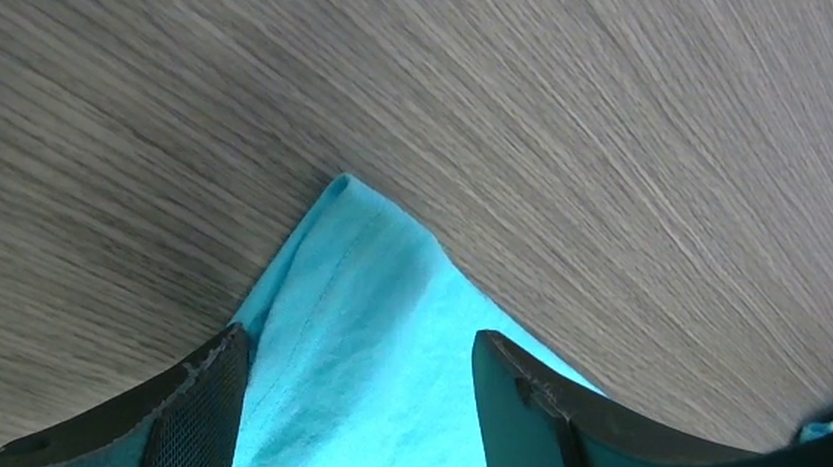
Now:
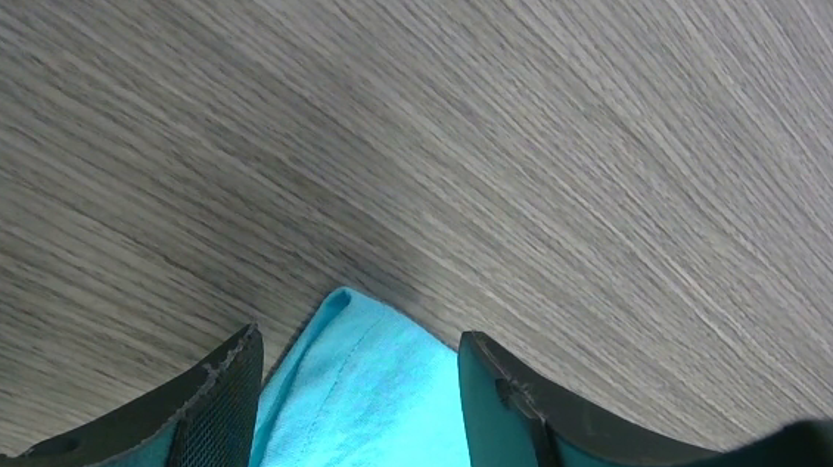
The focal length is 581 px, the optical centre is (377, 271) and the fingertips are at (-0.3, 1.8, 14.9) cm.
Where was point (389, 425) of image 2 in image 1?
[387, 332]
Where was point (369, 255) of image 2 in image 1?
[350, 142]
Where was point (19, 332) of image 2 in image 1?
out of view
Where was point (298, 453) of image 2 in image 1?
[290, 350]
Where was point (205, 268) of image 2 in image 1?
[178, 146]
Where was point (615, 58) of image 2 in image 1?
out of view
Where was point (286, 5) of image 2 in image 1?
out of view
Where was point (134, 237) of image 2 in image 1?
[99, 106]
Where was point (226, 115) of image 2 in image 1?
out of view
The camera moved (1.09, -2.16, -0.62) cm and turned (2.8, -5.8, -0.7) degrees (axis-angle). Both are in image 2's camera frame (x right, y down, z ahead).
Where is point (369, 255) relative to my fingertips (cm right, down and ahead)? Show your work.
In image 1: (350, 142)
Lens distortion: small
Corrected for the turn = (350, 142) rotated by (-2.8, 5.8, 0.7) degrees = (410, 171)
Parallax in y = 171 - 255 = -84 px
Pixels from centre = 171 - 271 = -100 px
Depth = (focal length * move down - pixels from centre * move ahead) / parallax = (581 * (-2.16) - (-100) * (-0.62)) / (-84) = (-1254.96 - 62) / (-84) = -1316.96 / (-84) = 15.7 cm
Right of the camera = (x - centre x) * depth / focal length = (369 - 377) * 15.7 / 581 = -0.2 cm
Down from the camera = (y - centre y) * depth / focal length = (255 - 271) * 15.7 / 581 = -0.4 cm
Offset = (right, down, depth) - fingertips = (-0.2, -0.4, 15.7) - (-0.3, 1.8, 14.9) = (0.1, -2.2, 0.8) cm
Between the fingers? no
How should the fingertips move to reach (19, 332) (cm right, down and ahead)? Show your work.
In image 1: out of view, so can't triangulate
Depth ≈ 13.1 cm
Right of the camera = (x - centre x) * depth / focal length = (19 - 377) * 13.1 / 581 = -8.1 cm
Down from the camera = (y - centre y) * depth / focal length = (332 - 271) * 13.1 / 581 = 1.4 cm
Offset = (right, down, depth) - fingertips = (-8.1, 1.4, 13.1) - (-0.3, 1.8, 14.9) = (-7.8, -0.4, -1.8) cm
Between the fingers? no
